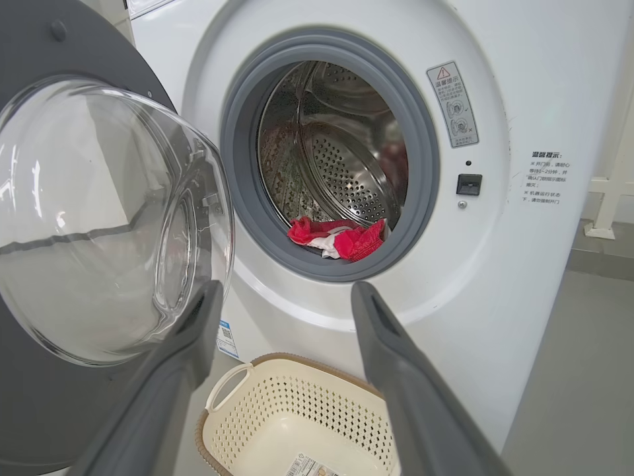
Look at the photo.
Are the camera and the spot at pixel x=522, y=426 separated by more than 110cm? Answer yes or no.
no
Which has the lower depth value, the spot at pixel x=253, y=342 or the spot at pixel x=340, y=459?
the spot at pixel x=340, y=459
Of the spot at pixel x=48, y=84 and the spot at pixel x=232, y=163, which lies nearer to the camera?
the spot at pixel x=48, y=84
